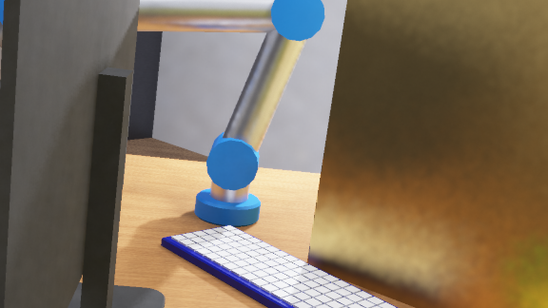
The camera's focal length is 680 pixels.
how far away is the surface at <345, 240> from the camera in this shot
Answer in a sentence.
=> From the lens, the surface at <345, 240> is about 94.6 centimetres away.
What is the distance between the surface at <345, 240> and the keyboard @ <293, 288>, measured point to point? Answer in a sentence.
=> The surface at <345, 240> and the keyboard @ <293, 288> are 12.1 centimetres apart.
I'm trying to tell which is farther from the camera, the surface at <328, 192> or the surface at <56, 169>. Answer in a sentence.
=> For the surface at <328, 192> versus the surface at <56, 169>, the deeper object is the surface at <328, 192>.
